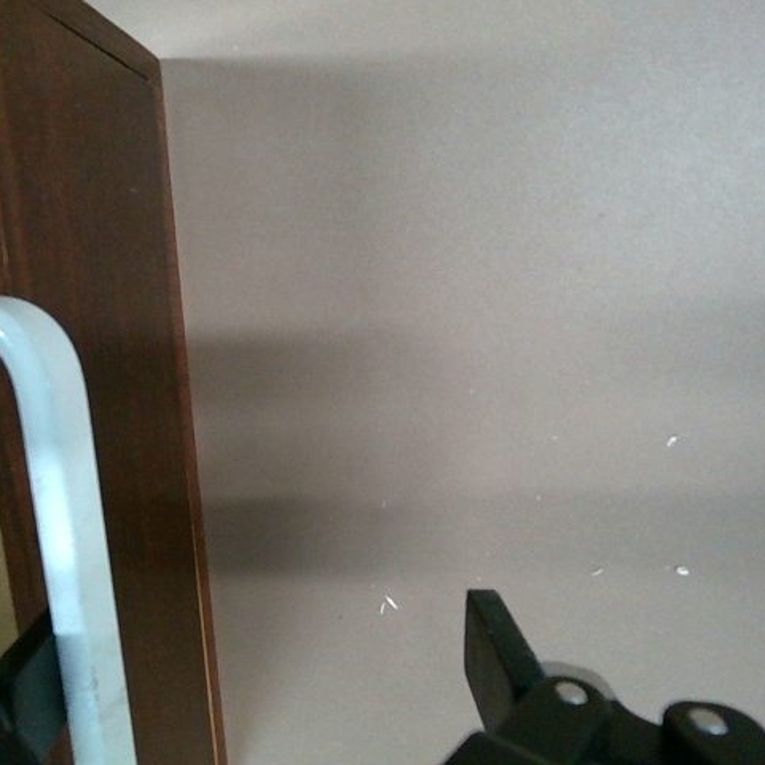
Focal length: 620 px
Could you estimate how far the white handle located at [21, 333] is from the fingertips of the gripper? 3.9 inches
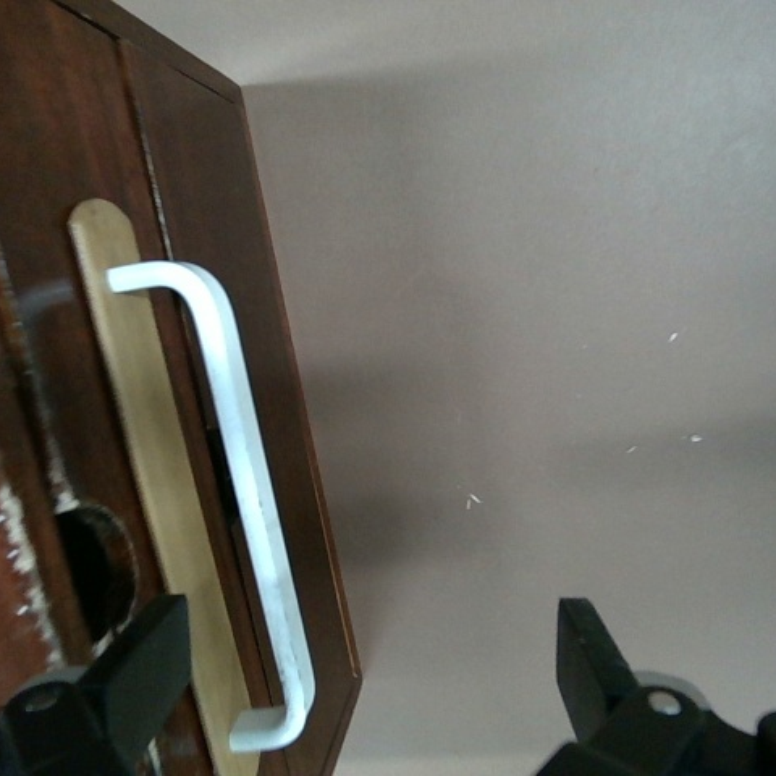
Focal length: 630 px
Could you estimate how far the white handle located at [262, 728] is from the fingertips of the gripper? 3.3 inches
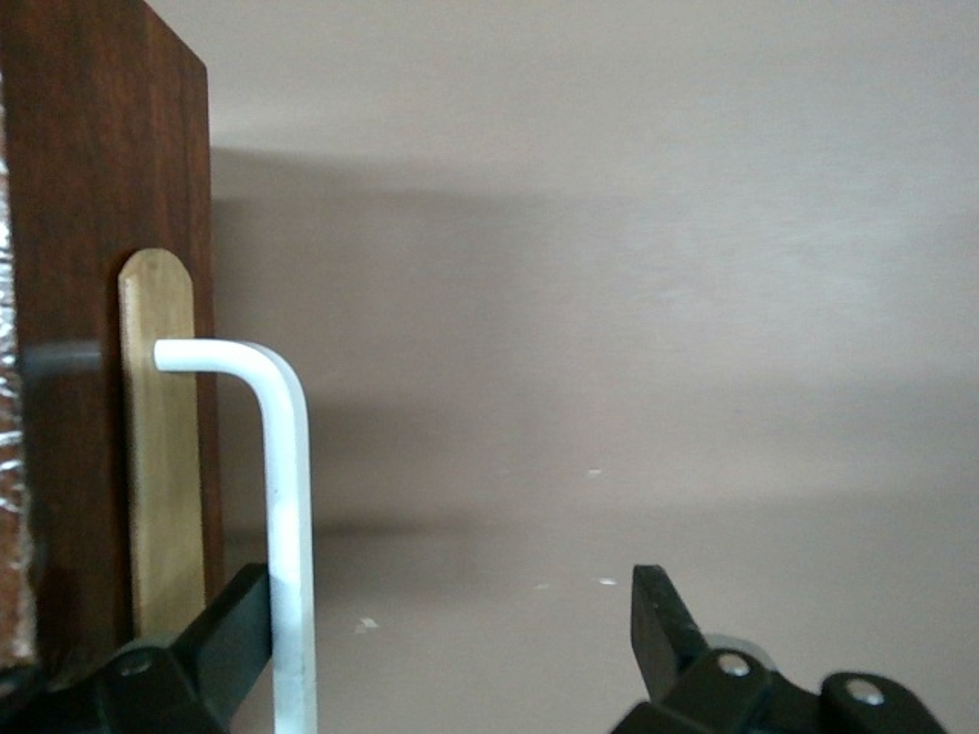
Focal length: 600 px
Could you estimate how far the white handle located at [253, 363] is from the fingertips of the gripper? 3.3 inches
